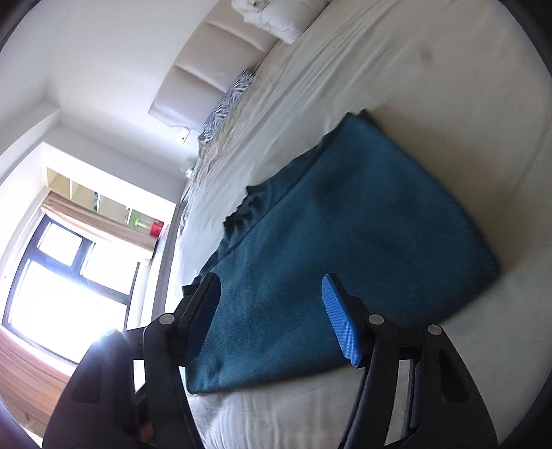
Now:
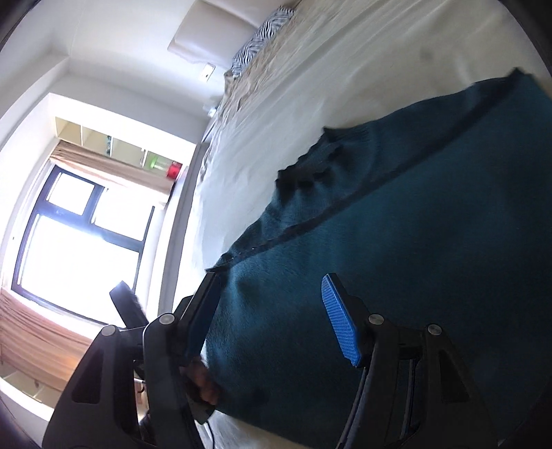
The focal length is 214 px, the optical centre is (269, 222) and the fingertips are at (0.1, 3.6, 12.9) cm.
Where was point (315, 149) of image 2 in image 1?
[245, 200]
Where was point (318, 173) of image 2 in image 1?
[245, 214]
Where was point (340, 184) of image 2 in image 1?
[255, 218]
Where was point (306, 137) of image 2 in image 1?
[241, 194]
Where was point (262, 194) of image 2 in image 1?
[219, 234]
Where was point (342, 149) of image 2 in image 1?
[257, 198]
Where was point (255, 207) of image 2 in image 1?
[214, 243]
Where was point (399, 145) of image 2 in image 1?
[281, 188]
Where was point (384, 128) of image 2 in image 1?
[275, 180]
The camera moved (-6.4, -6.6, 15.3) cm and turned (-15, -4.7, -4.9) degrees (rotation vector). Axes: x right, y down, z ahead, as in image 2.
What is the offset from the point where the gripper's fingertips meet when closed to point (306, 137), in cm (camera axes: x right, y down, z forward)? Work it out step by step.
In image 1: (241, 194)
Lens distortion: small
Without the rotation = (241, 194) rotated by (15, 4.7, 4.9) degrees = (263, 132)
Shift in x = 263 - 306 = -43 px
Pixels from centre = 263 - 269 = -6 px
Depth = (focal length * move right - pixels from centre * move ahead) / shift = (214 * (-6.4) - (-6) * 15.3) / (-43) = (-1369.6 - (-91.8)) / (-43) = -1277.8 / (-43) = 29.7 cm
Right of the camera ~ 5.4 cm
Down from the camera ~ -12.5 cm
Offset = (right, down, depth) - fingertips = (5.4, -12.5, 29.7) - (0.1, 3.6, 12.9) = (5.3, -16.1, 16.8) cm
Would the fingertips close on that exact spot? no
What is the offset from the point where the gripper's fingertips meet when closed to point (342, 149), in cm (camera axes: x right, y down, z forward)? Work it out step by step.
In image 1: (257, 198)
Lens distortion: too large to triangulate
Depth ~ 21.0 cm
Right of the camera ~ 7.8 cm
Down from the camera ~ -7.8 cm
Offset = (right, down, depth) - fingertips = (7.8, -7.8, 21.0) - (0.1, 3.6, 12.9) = (7.7, -11.4, 8.1) cm
Would the fingertips close on that exact spot? no
